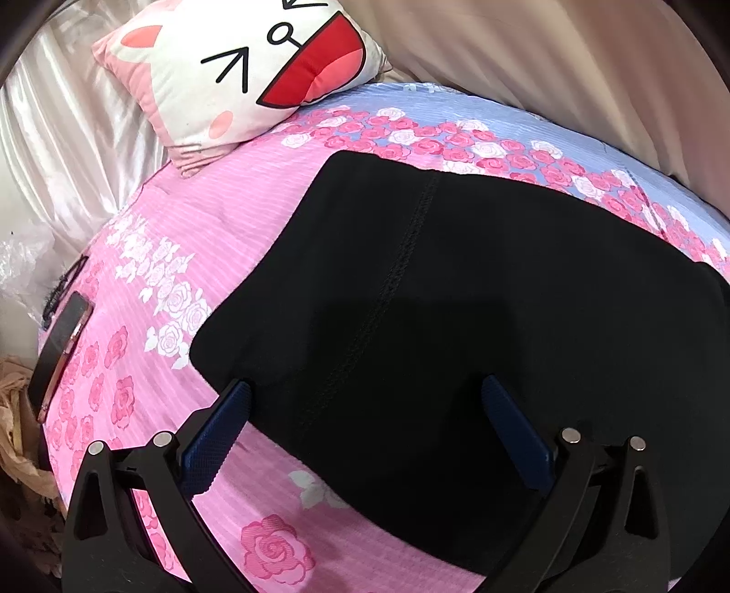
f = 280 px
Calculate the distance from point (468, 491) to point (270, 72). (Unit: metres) ~0.429m
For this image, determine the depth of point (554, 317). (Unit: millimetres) ~113mm
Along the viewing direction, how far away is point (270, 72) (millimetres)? ~256mm
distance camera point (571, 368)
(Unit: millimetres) ~101mm
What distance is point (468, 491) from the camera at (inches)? ~3.5in
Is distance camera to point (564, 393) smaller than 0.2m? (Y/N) Y
